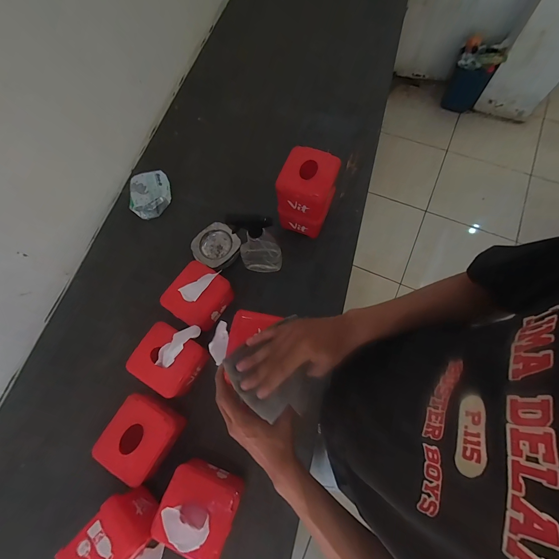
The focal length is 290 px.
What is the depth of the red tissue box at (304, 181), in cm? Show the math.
Endpoints: (318, 149), (297, 211)
Physical size ~ 15.0 cm
Apparent size = sqrt((318 - 297)**2 + (211 - 149)**2) = 65 px
Depth = focal length * physical size / apparent size = 290 * 15.0 / 65 = 66.9 cm
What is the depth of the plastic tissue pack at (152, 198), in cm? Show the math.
Endpoints: (150, 171), (150, 219)
Physical size ~ 13.5 cm
Apparent size = 219 - 171 = 48 px
Depth = focal length * physical size / apparent size = 290 * 13.5 / 48 = 81.6 cm
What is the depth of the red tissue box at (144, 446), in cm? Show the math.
Endpoints: (163, 403), (113, 475)
Physical size ~ 17.5 cm
Apparent size = sqrt((163 - 113)**2 + (475 - 403)**2) = 88 px
Depth = focal length * physical size / apparent size = 290 * 17.5 / 88 = 57.7 cm
